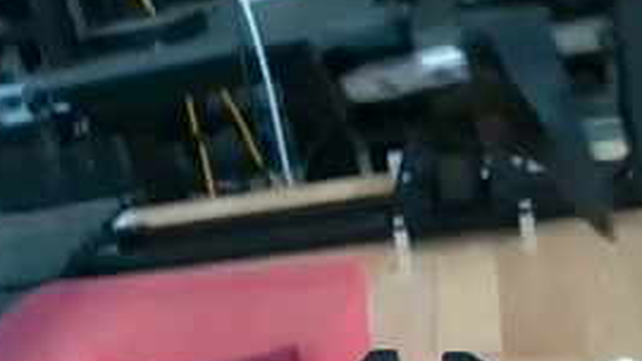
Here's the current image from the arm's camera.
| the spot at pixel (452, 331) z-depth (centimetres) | 52.2 |
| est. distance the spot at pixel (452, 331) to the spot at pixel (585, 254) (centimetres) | 13.7 |
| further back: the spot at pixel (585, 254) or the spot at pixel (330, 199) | spot at pixel (330, 199) |
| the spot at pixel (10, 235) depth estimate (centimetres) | 343.1 |
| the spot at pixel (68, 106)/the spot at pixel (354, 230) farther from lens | spot at pixel (68, 106) |
